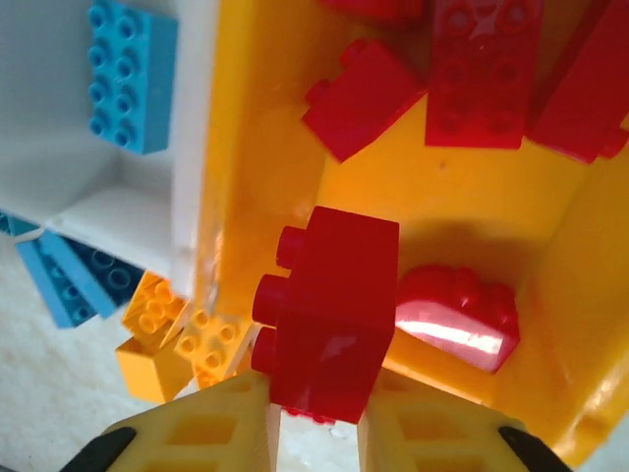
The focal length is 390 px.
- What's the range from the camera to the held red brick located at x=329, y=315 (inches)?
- The z-distance from the camera to the held red brick located at x=329, y=315 is 2.6 inches.
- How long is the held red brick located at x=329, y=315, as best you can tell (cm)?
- The estimate for the length of the held red brick located at x=329, y=315 is 4.4 centimetres.
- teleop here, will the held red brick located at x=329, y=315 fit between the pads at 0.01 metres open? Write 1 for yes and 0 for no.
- 0
